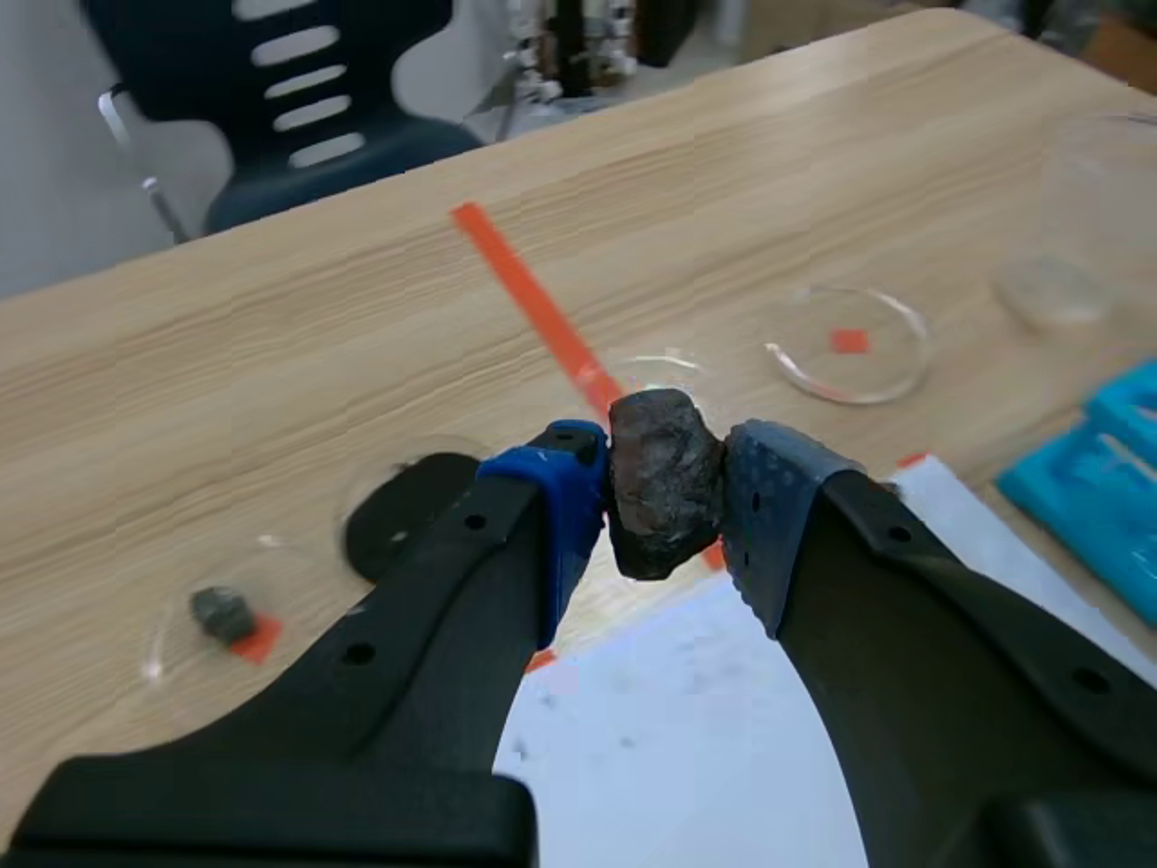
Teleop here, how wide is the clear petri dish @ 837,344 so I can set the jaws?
90 mm
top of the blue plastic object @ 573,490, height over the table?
203 mm
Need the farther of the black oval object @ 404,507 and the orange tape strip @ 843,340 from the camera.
the orange tape strip
